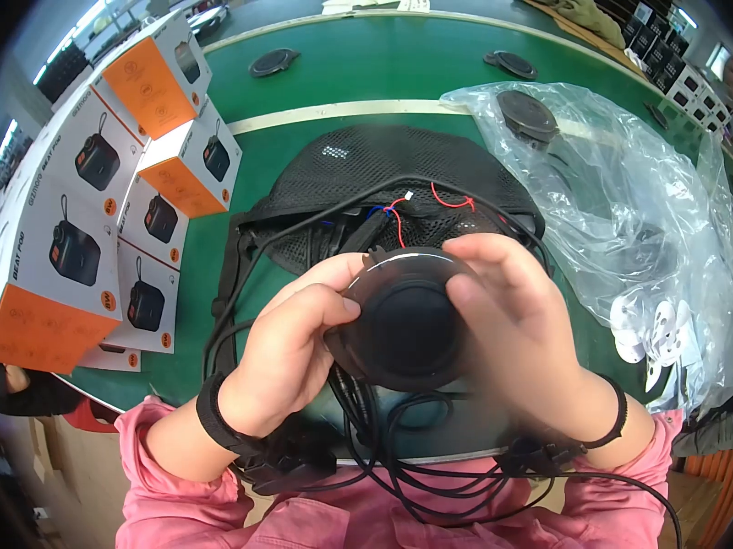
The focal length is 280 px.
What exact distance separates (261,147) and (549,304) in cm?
36.7

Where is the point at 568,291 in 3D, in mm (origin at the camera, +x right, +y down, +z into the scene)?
(216, 17, 245)

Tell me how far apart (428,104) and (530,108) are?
146 millimetres

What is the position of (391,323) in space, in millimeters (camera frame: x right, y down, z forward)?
(14, 28, 156)

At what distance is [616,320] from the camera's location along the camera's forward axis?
0.730 ft

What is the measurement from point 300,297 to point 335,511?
19.4cm

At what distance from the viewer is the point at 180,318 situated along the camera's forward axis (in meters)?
0.27

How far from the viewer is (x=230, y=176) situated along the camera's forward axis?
0.999ft

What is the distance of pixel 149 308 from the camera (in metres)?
0.22

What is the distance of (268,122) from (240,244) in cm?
19.9

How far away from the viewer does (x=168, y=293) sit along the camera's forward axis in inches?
10.09

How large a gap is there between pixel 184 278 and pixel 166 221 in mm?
70

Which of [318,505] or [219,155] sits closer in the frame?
[318,505]

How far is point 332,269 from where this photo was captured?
6.34 inches

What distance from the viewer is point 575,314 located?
0.778ft

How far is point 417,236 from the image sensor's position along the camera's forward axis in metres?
0.21

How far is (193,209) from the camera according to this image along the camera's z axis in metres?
0.28

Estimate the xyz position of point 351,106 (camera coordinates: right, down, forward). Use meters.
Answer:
(-0.023, -0.229, 0.337)

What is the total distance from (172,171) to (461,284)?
27.2 centimetres
